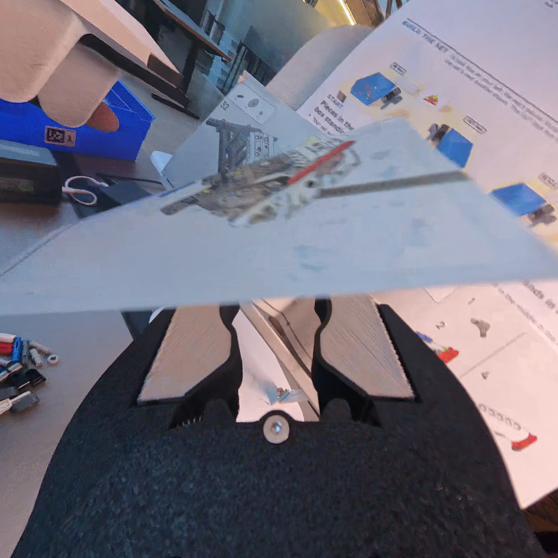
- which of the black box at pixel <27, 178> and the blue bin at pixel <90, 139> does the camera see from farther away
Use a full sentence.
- Between the black box at pixel <27, 178> and the blue bin at pixel <90, 139>, the one lying at greater depth is the blue bin.
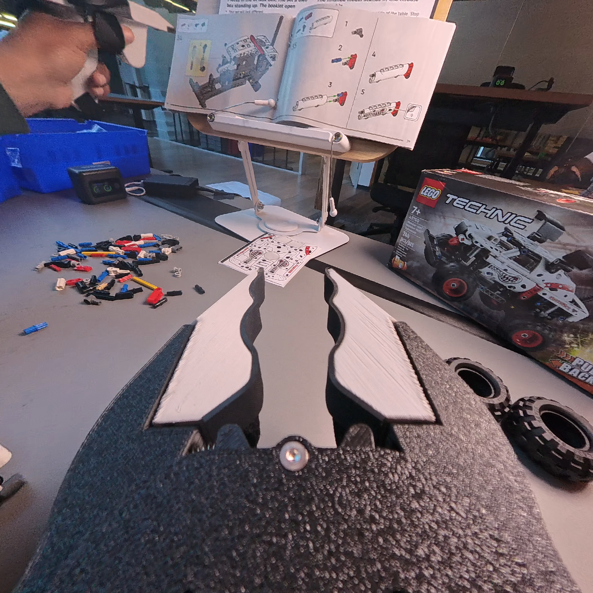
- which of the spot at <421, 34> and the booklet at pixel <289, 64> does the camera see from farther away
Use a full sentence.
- Between the spot at <421, 34> and the booklet at pixel <289, 64>, the one lying at greater depth is the booklet at pixel <289, 64>.
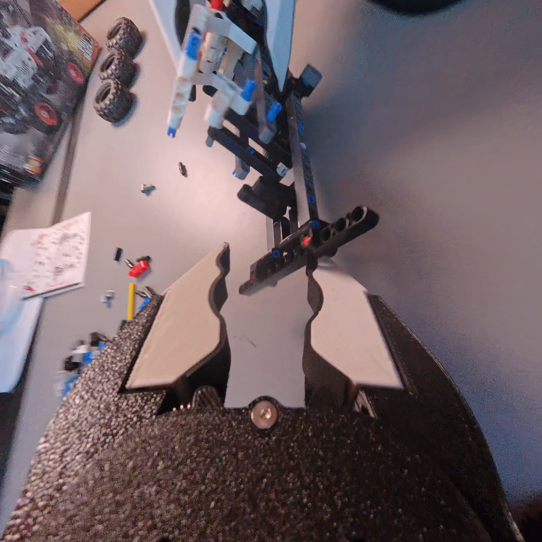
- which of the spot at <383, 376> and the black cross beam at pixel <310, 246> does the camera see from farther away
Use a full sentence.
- Between the spot at <383, 376> and the black cross beam at pixel <310, 246>, the one lying at greater depth is the black cross beam at pixel <310, 246>.
